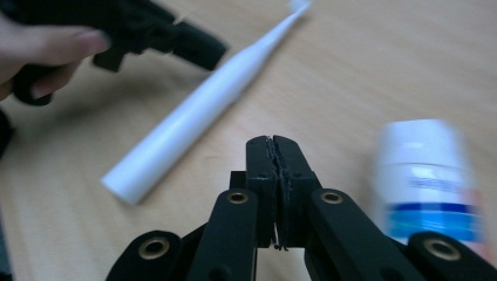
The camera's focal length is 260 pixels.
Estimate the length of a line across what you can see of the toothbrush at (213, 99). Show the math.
Physical size: about 2.5 cm
Opposite edges: (200, 85), (224, 110)
Size in the image = sqrt((224 - 200)^2 + (110 - 85)^2) = 35 px
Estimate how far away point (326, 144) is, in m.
0.163
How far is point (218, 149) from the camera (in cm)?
17.3
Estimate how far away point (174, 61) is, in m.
0.234
